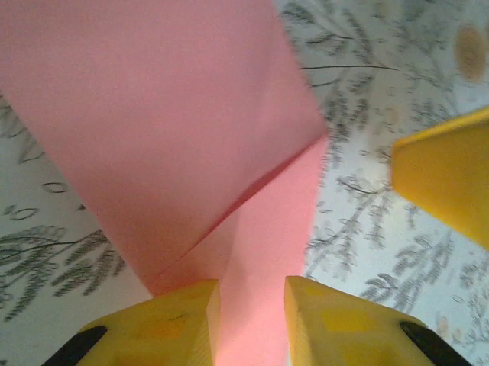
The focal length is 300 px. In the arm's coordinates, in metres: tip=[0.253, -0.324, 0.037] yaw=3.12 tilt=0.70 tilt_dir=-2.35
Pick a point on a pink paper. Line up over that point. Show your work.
Pink paper: at (169, 107)
Spot straight below the gripper: (226, 277)
Gap right in the picture ≈ -0.021 m
Gap up in the picture ≈ 0.061 m
Picture right, in the arm's axes = (cos(yaw), sin(yaw)) = (cos(3.12), sin(3.12)) = (-1.000, 0.022)
Picture up, in the arm's axes = (-sin(yaw), cos(yaw)) = (-0.022, -1.000)
Move = gap right × picture right + gap up × picture up = -0.021 × (-1.000, 0.022) + 0.061 × (-0.022, -1.000) = (0.020, -0.061) m
Target = tip + move = (0.253, -0.324) + (0.020, -0.061) = (0.273, -0.385) m
Distance to move = √(0.020² + (-0.061)²) = 0.064 m
Lined up to begin with (within 0.02 m)? 0.064 ≥ 0.02, so no
